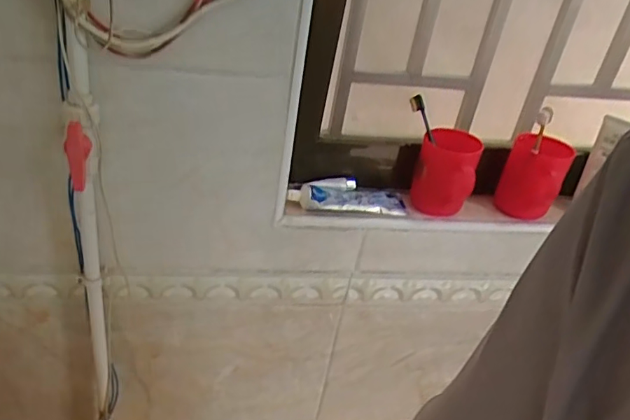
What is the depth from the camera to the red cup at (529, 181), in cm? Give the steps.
Edge pixels: (550, 136), (515, 218)
Actual size across the view ≈ 13.3 cm
Size in the image = √((550 − 515)² + (218 − 136)²) = 89 px
Focal length ≈ 520 px
Distance from the camera = focal length × actual size ÷ size in the image = 520 × 13.3 ÷ 89 = 77.7 cm
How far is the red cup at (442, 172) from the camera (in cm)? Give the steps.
Edge pixels: (456, 129), (434, 216)
Actual size across the view ≈ 13.6 cm
Size in the image = √((456 − 434)² + (216 − 129)²) = 90 px
Distance from the camera = focal length × actual size ÷ size in the image = 520 × 13.6 ÷ 90 = 78.6 cm
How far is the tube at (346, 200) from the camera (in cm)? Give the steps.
Edge pixels: (299, 196), (406, 205)
Actual size across the view ≈ 16.0 cm
Size in the image = √((406 − 299)² + (205 − 196)²) = 107 px
Distance from the camera = focal length × actual size ÷ size in the image = 520 × 16.0 ÷ 107 = 77.8 cm
